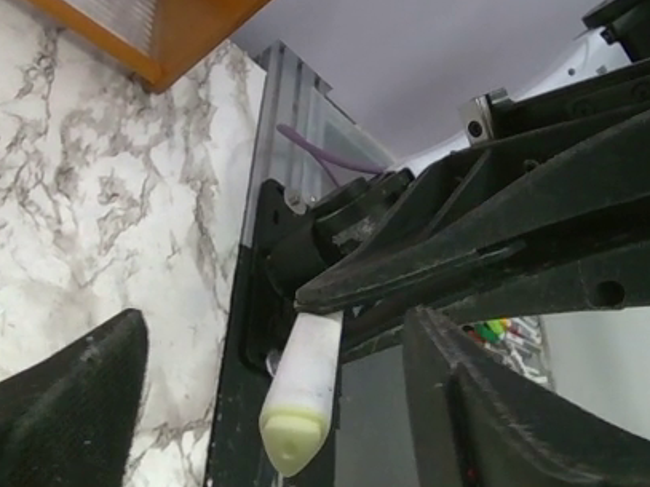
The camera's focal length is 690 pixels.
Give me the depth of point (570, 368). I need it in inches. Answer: Approximately 104in
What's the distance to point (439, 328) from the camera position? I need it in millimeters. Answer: Approximately 127mm
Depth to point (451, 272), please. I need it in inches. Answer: Approximately 8in
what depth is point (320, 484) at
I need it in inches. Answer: Approximately 21in
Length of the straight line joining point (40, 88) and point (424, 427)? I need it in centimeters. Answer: Approximately 45cm
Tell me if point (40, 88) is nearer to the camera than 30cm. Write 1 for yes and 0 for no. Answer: 0
